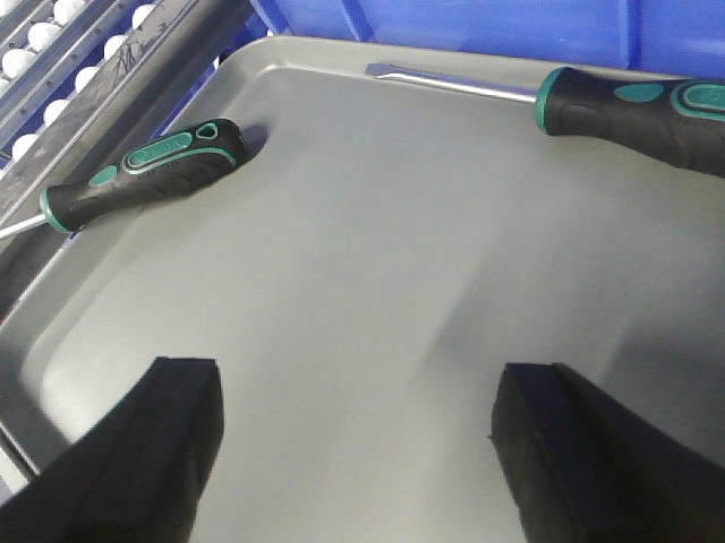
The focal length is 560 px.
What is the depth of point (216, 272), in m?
0.27
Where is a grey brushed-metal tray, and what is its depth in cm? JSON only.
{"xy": [406, 243], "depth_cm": 23.4}
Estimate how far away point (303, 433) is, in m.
0.21
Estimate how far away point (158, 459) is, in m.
0.08
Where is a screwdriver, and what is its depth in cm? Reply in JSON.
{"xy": [185, 161], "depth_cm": 27.9}
